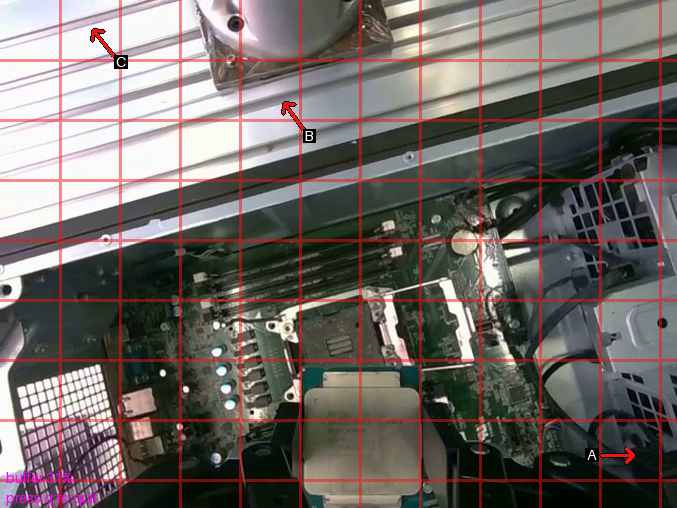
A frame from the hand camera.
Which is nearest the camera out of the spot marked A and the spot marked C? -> the spot marked A
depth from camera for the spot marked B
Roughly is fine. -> 0.36 meters
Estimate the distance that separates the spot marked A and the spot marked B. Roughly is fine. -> 0.37 meters
